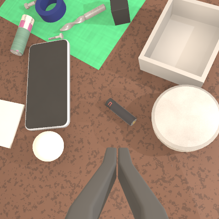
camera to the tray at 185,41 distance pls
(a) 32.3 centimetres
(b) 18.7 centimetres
a
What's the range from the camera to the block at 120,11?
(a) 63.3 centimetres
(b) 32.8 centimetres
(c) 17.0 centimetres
b
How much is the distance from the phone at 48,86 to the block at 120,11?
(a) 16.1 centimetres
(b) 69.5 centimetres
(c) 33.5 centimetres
a
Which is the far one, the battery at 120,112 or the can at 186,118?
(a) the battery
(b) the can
a
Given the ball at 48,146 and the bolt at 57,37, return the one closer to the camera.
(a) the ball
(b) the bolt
a
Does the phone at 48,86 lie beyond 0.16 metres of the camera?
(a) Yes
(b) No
a
